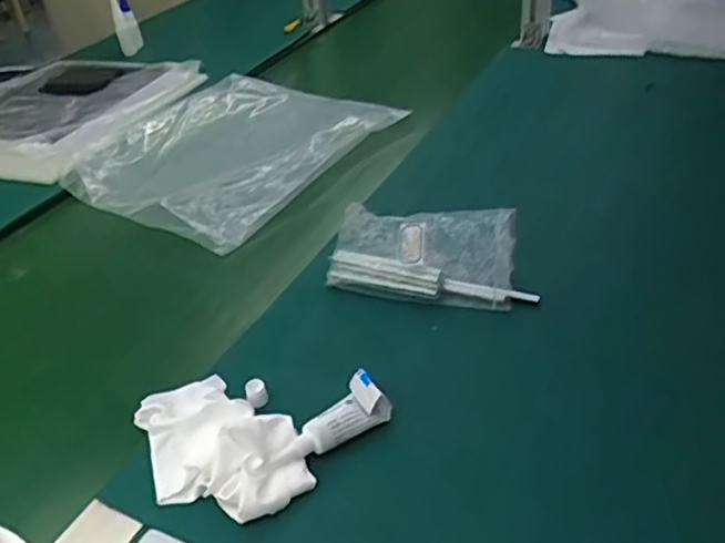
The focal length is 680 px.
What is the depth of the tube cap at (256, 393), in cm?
54.9
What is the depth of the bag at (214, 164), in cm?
94.2
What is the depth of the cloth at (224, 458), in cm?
50.5
